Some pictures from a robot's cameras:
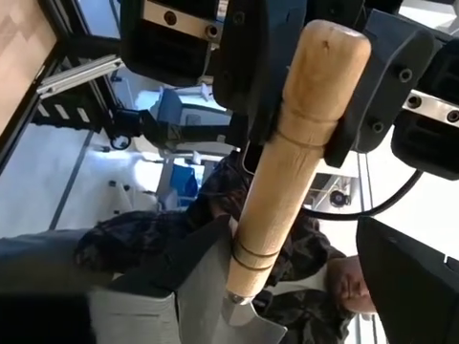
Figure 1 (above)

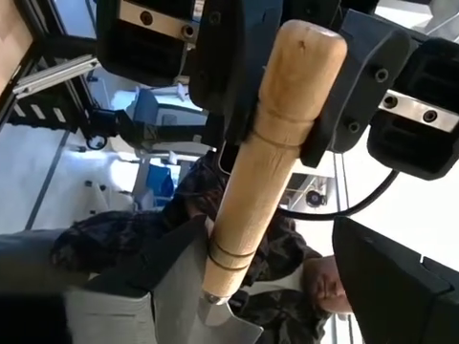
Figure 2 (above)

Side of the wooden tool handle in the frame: right.
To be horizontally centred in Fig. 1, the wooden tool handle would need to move left.
